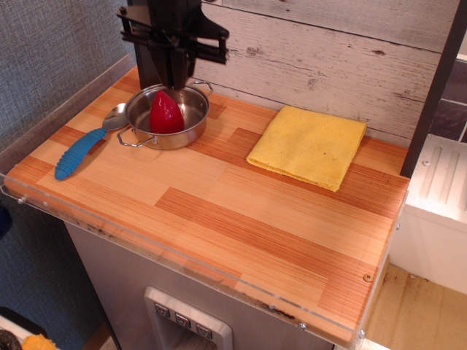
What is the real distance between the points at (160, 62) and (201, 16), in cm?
5.5
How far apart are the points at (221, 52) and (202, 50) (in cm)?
1.7
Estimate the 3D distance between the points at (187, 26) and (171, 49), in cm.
3.0
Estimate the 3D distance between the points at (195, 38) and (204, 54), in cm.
1.8
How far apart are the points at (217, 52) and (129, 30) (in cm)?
8.6
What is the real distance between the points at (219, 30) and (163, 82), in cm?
8.1
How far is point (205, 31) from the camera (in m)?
0.37
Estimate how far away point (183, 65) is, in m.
0.40
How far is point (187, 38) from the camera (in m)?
0.39
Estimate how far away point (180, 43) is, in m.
0.39
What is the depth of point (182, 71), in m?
0.40
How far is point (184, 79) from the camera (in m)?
0.41
